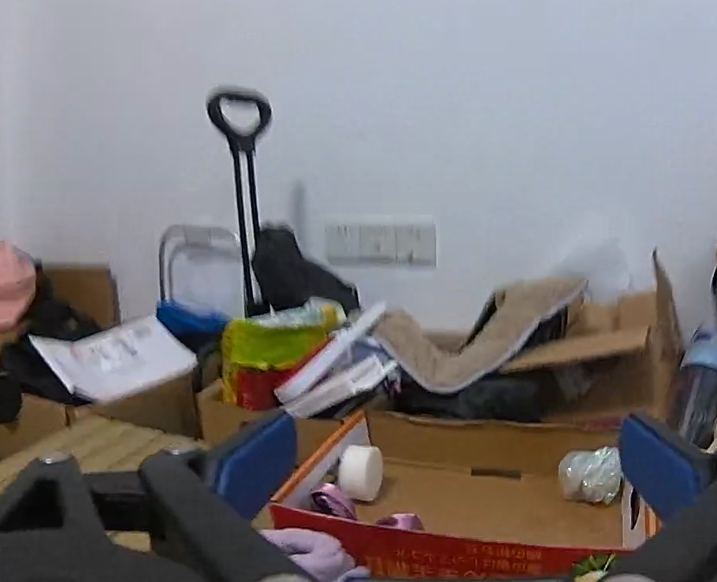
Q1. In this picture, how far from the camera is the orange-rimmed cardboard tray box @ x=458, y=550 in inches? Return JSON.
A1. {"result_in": 16.9}

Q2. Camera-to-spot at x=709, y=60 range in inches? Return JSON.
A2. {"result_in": 35.8}

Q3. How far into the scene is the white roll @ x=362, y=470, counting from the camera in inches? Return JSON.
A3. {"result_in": 23.4}

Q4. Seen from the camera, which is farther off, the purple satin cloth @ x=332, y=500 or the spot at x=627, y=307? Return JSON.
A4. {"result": "spot at x=627, y=307"}

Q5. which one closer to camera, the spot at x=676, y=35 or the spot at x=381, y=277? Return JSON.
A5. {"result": "spot at x=676, y=35"}

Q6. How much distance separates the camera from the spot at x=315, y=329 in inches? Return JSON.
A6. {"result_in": 32.5}

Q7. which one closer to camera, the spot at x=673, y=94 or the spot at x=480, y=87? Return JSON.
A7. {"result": "spot at x=673, y=94"}

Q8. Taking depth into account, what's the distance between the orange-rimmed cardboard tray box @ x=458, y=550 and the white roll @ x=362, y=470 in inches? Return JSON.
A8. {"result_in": 7.2}

